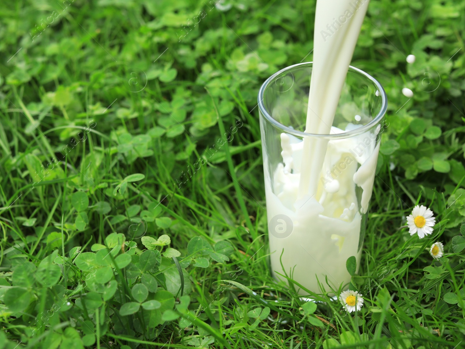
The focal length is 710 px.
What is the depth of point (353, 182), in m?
0.436
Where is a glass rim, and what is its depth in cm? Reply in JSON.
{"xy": [323, 136], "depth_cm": 40.0}
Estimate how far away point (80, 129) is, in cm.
57.5
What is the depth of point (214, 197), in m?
0.536
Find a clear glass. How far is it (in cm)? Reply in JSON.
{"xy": [334, 182], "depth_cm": 43.2}
